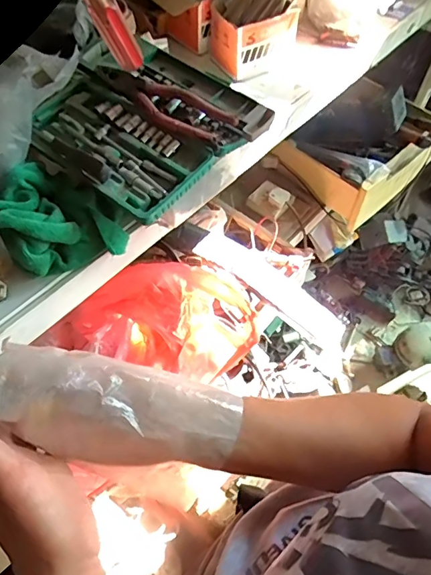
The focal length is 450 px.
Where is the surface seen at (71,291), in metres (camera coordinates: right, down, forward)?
(-0.190, 0.005, 0.588)

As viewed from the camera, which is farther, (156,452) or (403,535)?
(156,452)

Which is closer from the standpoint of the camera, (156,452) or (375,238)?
(156,452)

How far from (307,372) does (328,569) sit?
1238 millimetres

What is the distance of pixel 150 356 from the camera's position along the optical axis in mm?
725

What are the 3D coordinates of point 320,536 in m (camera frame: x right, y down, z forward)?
(0.065, 0.154, 0.276)

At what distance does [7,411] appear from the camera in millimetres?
308

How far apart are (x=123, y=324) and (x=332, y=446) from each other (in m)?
0.401

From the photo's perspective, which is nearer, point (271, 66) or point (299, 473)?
point (299, 473)

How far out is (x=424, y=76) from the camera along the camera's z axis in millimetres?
1281

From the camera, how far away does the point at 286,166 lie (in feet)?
3.735

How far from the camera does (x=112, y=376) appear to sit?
33.7 cm

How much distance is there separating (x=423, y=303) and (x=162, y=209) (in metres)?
1.427

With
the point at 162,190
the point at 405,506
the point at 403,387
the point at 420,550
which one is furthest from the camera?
the point at 403,387

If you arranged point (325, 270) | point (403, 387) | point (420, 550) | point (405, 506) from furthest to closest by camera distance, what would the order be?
1. point (325, 270)
2. point (403, 387)
3. point (405, 506)
4. point (420, 550)

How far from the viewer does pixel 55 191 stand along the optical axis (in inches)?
20.65

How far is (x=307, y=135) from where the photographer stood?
1098 mm

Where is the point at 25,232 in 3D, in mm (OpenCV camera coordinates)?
(-201, -58, 470)

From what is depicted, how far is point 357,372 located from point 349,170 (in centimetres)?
74.5

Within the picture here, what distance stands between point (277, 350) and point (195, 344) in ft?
2.544

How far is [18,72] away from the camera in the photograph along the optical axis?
44.5cm

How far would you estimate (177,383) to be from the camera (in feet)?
1.190

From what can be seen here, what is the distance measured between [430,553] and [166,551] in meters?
1.004
